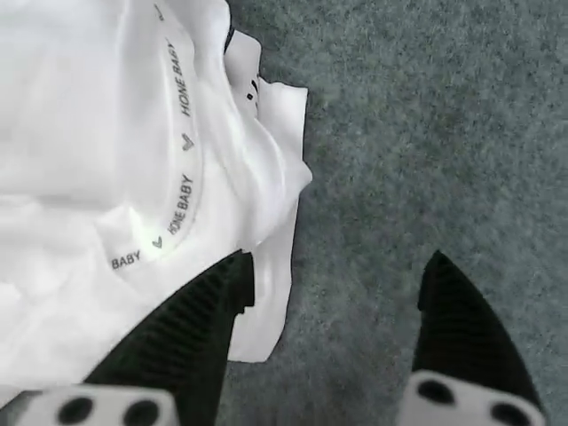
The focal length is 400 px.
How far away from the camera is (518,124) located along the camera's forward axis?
0.780 feet

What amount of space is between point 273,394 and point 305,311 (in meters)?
0.050

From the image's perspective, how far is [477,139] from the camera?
0.231 m

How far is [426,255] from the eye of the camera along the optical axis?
234mm

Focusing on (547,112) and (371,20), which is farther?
(547,112)

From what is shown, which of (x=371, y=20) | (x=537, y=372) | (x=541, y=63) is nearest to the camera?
(x=371, y=20)

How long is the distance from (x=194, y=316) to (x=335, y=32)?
158mm

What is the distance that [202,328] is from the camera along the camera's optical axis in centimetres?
9.6

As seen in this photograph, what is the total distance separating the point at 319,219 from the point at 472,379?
0.136 metres

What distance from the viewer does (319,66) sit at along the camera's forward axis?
0.199 m

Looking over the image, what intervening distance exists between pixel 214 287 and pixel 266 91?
4.39 inches

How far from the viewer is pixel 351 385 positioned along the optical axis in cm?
23.5

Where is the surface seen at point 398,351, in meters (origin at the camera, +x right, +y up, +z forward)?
(0.071, -0.085, 0.240)

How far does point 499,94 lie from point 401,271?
115mm

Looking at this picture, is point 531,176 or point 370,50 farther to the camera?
point 531,176

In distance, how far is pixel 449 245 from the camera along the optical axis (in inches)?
9.35

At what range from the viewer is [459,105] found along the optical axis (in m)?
0.225

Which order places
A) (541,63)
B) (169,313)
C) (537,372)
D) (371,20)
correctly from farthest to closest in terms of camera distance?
(537,372), (541,63), (371,20), (169,313)

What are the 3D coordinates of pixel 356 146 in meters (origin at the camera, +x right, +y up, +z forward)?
(0.041, 0.032, 0.212)

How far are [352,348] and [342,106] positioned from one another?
13.5cm

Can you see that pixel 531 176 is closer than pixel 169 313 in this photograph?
No

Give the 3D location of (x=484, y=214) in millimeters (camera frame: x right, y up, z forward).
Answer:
(122, -4, 241)

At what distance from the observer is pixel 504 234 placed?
0.248m
